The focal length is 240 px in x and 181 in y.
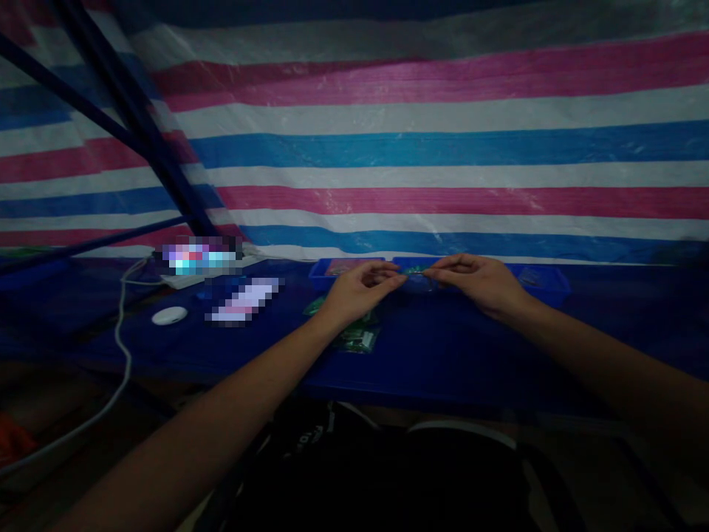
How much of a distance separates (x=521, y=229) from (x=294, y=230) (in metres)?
0.545

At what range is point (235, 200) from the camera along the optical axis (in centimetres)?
63.2

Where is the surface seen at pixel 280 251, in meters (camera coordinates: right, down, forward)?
(-0.204, -0.053, 0.686)

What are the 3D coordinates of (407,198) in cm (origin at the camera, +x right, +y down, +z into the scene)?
(11.8, -19.8, 53.1)

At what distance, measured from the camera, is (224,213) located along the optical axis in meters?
0.647

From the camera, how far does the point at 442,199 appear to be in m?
0.520

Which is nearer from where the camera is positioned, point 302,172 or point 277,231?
point 302,172

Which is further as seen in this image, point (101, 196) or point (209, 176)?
point (101, 196)

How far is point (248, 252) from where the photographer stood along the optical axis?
65.4 cm

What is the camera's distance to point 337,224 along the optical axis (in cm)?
58.7

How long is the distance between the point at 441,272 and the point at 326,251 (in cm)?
40.3

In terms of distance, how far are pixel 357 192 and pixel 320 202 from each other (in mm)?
88

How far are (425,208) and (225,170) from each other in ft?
1.525

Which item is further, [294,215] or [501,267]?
[294,215]

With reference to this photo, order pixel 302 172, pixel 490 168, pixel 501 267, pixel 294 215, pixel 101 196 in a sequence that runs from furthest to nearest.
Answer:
pixel 101 196 > pixel 294 215 > pixel 302 172 > pixel 490 168 > pixel 501 267

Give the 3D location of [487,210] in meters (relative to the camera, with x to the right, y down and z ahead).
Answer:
(0.297, -0.163, 0.521)

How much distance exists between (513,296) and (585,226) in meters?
0.411

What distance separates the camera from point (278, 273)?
705 mm

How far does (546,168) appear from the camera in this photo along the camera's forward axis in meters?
0.449

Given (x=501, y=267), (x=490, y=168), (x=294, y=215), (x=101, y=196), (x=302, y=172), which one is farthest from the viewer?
(x=101, y=196)

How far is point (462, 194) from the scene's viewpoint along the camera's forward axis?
0.507m

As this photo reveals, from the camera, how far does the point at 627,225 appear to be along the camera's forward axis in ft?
1.512

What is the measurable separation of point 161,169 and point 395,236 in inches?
22.44
